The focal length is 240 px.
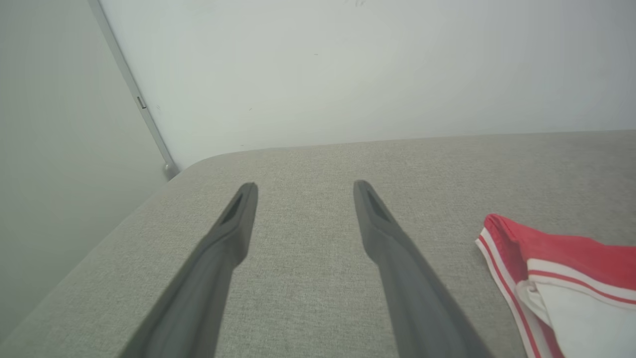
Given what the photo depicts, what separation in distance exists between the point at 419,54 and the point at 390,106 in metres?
0.13

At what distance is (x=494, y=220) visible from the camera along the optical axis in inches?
8.37

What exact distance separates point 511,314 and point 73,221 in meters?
0.84

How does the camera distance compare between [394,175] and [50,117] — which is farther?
[50,117]

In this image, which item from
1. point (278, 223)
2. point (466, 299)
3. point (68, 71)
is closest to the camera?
point (466, 299)

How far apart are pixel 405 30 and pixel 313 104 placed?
0.28 meters

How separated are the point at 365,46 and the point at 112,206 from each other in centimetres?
79.5

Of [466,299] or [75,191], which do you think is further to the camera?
[75,191]

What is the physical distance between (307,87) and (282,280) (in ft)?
1.73

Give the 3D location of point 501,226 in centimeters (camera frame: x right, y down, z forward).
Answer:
(15.5, 4.8, 20.3)

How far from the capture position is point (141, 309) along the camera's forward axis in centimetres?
22.7

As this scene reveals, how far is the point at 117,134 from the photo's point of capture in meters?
0.67

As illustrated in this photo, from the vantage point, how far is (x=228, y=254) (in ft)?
0.26

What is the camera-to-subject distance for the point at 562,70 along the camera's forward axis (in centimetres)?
52.7

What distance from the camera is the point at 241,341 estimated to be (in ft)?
0.63

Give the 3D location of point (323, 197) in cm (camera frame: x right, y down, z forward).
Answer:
(0.7, 3.8, 33.2)

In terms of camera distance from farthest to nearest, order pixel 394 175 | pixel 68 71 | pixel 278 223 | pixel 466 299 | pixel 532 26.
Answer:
pixel 68 71, pixel 532 26, pixel 394 175, pixel 278 223, pixel 466 299

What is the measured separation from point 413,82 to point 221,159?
1.602 ft

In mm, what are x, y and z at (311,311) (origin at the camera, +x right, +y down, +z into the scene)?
(-6, 119, 203)

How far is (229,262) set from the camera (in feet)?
0.27

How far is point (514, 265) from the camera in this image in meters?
0.19

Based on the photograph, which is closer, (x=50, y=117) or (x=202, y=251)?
(x=202, y=251)

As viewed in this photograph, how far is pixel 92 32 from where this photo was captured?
605 millimetres
